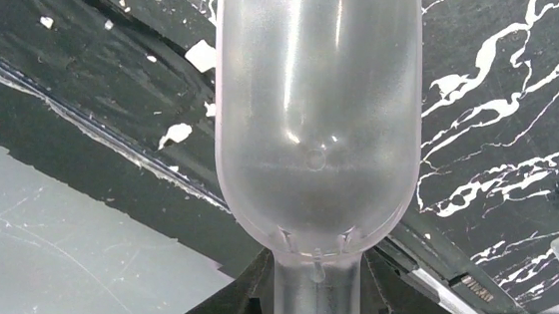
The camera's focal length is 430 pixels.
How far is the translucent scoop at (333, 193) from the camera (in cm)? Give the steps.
Actual span ≈ 5.3 cm
Opposite edges: (224, 193), (411, 193)
Span in pixels = 411 - 224 = 187 px
Depth = focal length × actual span / span in pixels = 430 × 5.3 / 187 = 12.2 cm
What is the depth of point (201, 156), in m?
0.30
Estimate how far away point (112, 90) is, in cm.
25.5
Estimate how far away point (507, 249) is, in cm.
42.8
